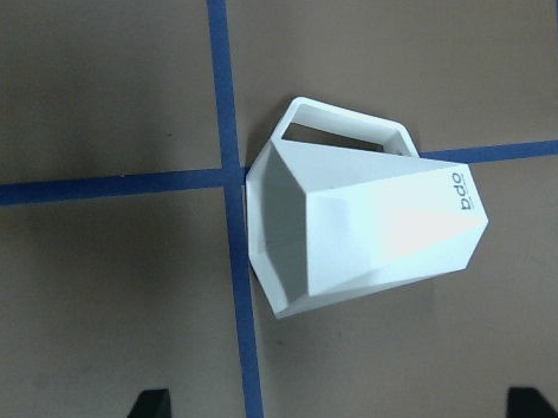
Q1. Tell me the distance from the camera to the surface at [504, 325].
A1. 36.0 centimetres

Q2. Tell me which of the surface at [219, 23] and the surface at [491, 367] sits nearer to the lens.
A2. the surface at [219, 23]

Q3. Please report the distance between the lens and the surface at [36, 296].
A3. 26.8 centimetres

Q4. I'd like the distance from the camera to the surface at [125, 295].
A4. 28.1 centimetres

